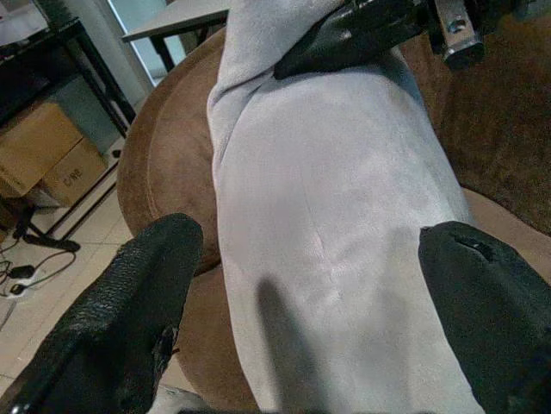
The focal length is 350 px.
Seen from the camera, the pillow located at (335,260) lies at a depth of 0.146 meters.
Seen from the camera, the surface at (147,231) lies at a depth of 0.084 meters.
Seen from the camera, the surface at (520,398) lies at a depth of 0.071 meters.
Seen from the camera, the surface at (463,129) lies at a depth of 0.616 meters.
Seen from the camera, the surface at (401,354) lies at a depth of 0.123 meters.
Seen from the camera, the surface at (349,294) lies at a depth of 0.139 meters.
